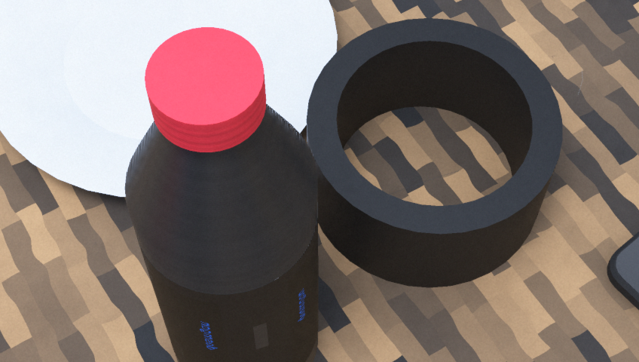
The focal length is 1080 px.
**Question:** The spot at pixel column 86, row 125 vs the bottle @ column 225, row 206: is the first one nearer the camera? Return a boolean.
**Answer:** False

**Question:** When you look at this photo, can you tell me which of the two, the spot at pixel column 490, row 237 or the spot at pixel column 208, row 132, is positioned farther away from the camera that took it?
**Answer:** spot at pixel column 490, row 237

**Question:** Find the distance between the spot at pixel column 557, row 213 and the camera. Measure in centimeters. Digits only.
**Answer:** 45.5

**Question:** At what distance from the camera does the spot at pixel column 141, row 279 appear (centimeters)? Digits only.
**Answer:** 44.0

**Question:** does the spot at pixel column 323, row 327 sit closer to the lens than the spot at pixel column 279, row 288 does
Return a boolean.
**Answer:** False

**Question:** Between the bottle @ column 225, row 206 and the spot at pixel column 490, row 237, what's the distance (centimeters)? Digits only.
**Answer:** 14.7

